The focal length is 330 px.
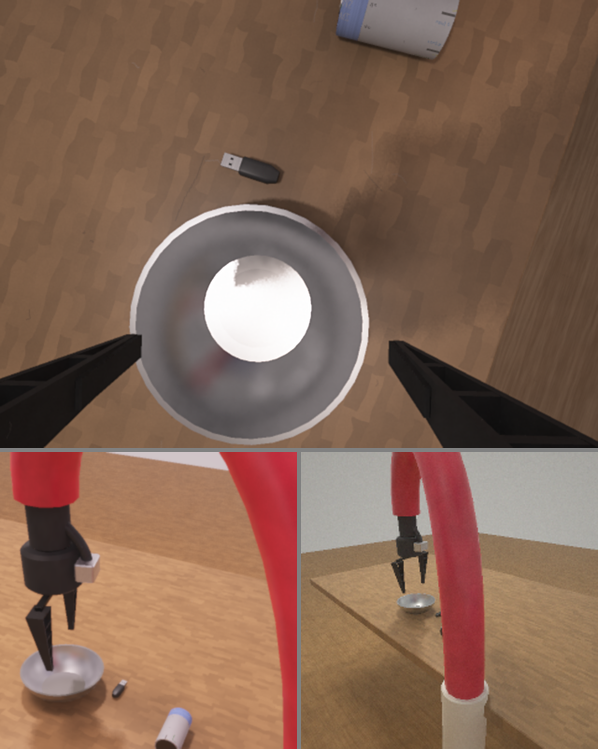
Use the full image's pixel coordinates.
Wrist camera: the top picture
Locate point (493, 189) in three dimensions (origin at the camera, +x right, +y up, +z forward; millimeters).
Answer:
(122, 22, 205)

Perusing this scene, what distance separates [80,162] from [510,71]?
0.914 ft

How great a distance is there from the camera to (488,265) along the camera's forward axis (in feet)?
0.67

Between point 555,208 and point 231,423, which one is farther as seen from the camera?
point 555,208

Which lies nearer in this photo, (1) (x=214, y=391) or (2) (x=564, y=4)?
(1) (x=214, y=391)

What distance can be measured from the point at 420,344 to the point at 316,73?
0.18 metres

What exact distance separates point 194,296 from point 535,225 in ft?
0.71

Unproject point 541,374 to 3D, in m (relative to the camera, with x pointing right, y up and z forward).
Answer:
(0.415, -0.258, 0.560)

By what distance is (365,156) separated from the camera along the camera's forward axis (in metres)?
0.21

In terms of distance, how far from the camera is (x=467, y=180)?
0.674 ft

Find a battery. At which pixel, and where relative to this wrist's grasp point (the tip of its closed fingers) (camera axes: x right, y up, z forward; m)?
(399, 23), offset (0.067, 0.156, 0.058)

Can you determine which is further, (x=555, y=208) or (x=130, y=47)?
(x=555, y=208)

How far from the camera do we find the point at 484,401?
78mm

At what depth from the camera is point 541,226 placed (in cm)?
68.1

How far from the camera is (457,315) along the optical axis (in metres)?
0.20

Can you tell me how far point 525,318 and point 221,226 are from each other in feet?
2.27

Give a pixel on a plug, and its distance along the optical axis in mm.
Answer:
(252, 168), 196 mm

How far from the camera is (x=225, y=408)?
18.1cm

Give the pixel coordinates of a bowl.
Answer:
(249, 324)

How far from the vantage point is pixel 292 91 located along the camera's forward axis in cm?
20.8
